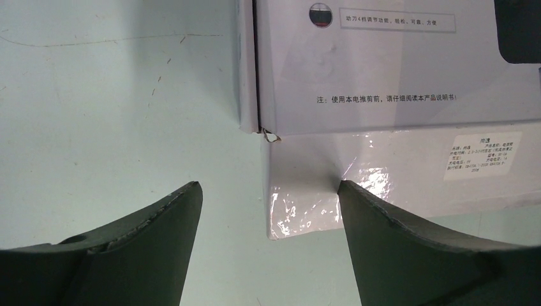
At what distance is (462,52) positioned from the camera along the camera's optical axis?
16.0 cm

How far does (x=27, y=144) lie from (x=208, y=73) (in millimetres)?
142

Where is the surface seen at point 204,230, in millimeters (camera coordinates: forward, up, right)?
(239, -67, -59)

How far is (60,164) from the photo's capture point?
0.206 meters

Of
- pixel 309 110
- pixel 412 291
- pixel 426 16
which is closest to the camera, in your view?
pixel 412 291

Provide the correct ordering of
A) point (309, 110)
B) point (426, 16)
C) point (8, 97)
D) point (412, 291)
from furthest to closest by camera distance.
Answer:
point (8, 97), point (426, 16), point (309, 110), point (412, 291)

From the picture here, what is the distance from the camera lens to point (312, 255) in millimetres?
269

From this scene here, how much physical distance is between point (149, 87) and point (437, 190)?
8.43 inches

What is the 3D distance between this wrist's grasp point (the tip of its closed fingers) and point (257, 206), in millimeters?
102

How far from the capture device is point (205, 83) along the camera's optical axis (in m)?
0.220

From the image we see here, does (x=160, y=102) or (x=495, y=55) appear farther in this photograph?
(x=160, y=102)

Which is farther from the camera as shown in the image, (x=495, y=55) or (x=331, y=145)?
(x=495, y=55)

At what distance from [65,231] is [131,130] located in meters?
0.095

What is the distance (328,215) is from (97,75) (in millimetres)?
192

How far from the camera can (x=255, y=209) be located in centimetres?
24.7

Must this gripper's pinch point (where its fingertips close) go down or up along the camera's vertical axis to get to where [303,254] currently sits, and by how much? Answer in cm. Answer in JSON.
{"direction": "down", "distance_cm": 7.9}

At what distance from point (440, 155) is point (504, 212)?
0.248 metres

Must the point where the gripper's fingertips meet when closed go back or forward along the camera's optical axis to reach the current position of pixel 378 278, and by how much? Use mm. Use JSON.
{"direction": "back", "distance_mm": 54}

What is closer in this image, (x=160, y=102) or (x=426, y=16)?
(x=426, y=16)

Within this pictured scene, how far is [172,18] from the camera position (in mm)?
208

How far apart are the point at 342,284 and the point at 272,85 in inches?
9.30

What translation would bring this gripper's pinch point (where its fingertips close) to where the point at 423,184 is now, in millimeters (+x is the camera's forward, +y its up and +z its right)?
(14, 0, 92)

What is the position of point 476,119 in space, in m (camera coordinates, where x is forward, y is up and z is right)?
(0.159, 0.020, 0.119)

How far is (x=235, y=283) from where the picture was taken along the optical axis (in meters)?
0.254

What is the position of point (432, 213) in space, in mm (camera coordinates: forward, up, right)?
(173, -38, 102)

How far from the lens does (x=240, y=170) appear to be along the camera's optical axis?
0.781 ft

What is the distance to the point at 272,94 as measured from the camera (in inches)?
5.28
